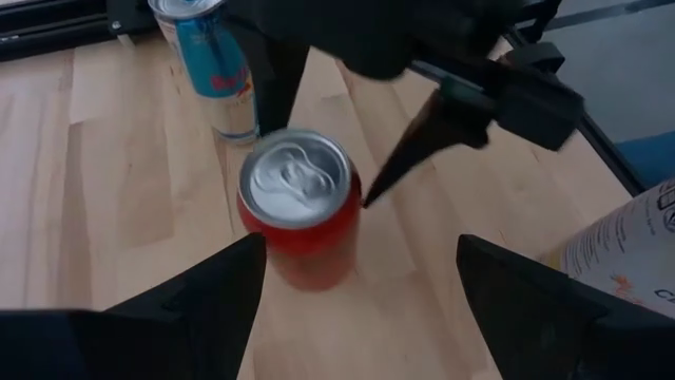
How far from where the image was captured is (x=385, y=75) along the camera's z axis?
0.337 feet

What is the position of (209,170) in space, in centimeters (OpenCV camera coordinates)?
(-11.9, -2.1, 31.2)

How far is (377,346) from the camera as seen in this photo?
9.50 inches

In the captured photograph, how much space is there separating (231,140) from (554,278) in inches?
11.38

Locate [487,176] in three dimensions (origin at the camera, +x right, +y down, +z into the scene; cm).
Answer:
(13.3, -1.5, 30.5)

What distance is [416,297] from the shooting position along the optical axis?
0.257m

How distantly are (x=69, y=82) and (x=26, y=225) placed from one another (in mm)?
168

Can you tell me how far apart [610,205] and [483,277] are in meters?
0.277

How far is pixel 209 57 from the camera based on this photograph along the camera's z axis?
233 millimetres

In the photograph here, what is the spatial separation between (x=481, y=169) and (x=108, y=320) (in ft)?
1.028

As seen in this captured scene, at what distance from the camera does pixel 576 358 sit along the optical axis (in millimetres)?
63

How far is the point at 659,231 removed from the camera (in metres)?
0.147

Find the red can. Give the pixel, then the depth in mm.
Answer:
(297, 206), 158 mm

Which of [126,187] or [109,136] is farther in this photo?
[109,136]

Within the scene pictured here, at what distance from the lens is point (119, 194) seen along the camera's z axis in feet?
0.987

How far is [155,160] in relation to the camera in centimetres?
31.7

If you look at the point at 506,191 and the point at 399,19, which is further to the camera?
the point at 506,191
